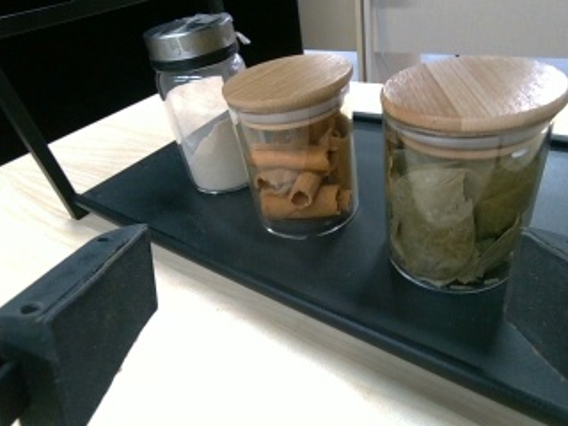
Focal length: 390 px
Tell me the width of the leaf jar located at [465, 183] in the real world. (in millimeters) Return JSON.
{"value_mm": 61}
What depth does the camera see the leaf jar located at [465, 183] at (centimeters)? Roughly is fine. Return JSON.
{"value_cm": 15}
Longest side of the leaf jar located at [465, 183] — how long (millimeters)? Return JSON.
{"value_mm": 103}
